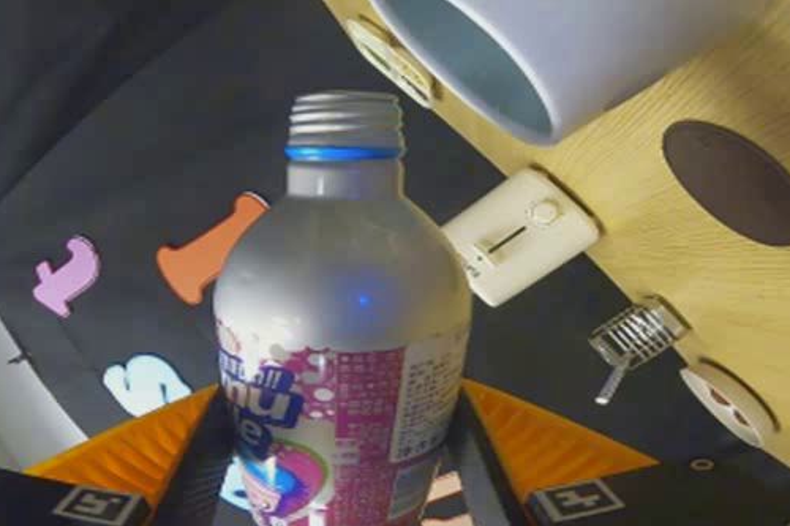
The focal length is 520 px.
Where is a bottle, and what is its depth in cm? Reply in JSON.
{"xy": [342, 293], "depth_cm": 10.0}
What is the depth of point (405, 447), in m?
0.110
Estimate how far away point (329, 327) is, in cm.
9.9
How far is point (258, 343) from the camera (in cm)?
10.5
